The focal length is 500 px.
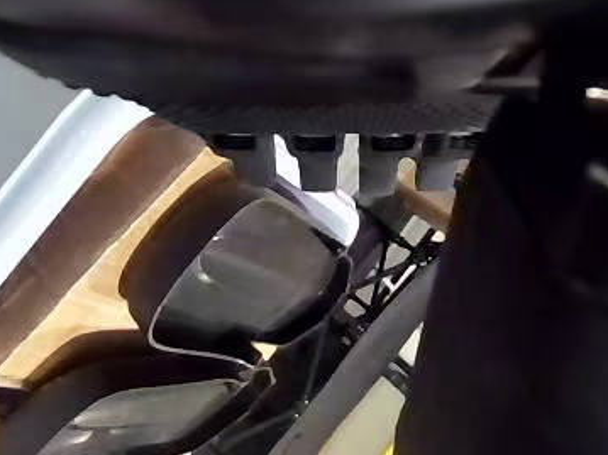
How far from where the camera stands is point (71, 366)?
392 millimetres

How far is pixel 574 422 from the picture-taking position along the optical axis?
45 mm

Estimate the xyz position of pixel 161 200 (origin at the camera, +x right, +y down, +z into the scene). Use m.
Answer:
(-0.097, -0.018, 0.358)

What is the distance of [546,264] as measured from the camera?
4.5cm

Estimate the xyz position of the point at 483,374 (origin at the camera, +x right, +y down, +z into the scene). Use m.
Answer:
(0.019, 0.016, 0.052)

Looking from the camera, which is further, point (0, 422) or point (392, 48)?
point (0, 422)

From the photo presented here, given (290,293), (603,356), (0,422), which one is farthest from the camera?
(290,293)

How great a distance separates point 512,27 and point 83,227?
14.13 inches

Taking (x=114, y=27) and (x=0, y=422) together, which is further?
(x=0, y=422)

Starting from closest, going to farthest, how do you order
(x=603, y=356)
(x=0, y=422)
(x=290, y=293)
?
(x=603, y=356), (x=0, y=422), (x=290, y=293)

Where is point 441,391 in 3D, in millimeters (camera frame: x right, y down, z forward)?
(17, 20, 59)

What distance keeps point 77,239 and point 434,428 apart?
348 millimetres

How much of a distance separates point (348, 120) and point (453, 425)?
0.04m

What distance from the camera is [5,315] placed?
1.194 ft

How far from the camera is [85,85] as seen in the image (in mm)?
65

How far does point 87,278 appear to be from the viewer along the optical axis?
0.36 meters

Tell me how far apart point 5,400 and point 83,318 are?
0.07 meters

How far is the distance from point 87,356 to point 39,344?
3.9 cm

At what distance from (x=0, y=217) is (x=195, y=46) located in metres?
0.31

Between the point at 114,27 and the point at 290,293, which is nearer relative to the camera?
the point at 114,27

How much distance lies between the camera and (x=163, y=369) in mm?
414

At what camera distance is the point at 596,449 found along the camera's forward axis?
4.5 centimetres

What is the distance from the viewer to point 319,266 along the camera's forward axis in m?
0.53
